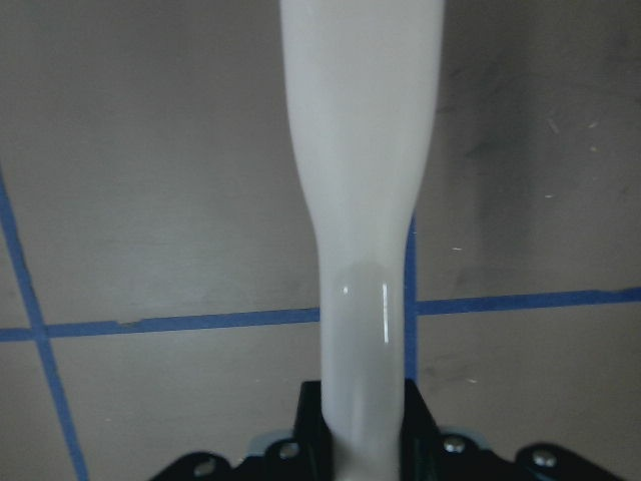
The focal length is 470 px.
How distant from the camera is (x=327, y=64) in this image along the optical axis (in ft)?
0.385

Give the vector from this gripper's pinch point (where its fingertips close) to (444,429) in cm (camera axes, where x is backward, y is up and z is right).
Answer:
(-16.5, -7.3, 7.4)

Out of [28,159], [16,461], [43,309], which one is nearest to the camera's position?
[28,159]

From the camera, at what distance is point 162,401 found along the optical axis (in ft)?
1.071

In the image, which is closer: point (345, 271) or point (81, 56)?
point (345, 271)

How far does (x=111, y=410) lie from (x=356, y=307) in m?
0.277

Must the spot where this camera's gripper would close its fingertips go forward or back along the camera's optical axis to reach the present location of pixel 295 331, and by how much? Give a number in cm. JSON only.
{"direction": "forward", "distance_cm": 14.3}

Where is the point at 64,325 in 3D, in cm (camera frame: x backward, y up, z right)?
(-30.9, -5.5, -17.1)

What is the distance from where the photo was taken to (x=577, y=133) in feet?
0.836

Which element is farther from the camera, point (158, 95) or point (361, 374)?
point (158, 95)

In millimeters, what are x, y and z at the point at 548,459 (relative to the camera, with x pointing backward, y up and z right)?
(-103, -48, 50)

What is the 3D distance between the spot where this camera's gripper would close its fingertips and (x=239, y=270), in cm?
15.0

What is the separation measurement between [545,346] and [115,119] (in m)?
0.296

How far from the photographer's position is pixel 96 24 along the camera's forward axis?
246 mm

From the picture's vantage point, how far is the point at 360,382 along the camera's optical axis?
129 millimetres

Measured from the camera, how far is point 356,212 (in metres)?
0.127

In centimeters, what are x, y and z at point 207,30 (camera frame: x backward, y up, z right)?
(-24.5, 11.2, -6.0)

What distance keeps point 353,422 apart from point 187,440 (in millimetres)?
251

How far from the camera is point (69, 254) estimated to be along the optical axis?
0.956ft

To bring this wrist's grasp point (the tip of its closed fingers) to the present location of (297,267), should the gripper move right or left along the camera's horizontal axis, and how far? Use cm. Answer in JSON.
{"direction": "left", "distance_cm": 2.7}

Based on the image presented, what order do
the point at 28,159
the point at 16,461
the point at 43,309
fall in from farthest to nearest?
1. the point at 16,461
2. the point at 43,309
3. the point at 28,159

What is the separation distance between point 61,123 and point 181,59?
0.080 meters

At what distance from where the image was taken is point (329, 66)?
4.62 inches

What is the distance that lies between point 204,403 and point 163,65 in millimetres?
221

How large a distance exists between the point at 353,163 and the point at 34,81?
22.5 centimetres

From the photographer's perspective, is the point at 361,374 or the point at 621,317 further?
the point at 621,317

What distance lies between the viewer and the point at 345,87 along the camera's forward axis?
118 millimetres
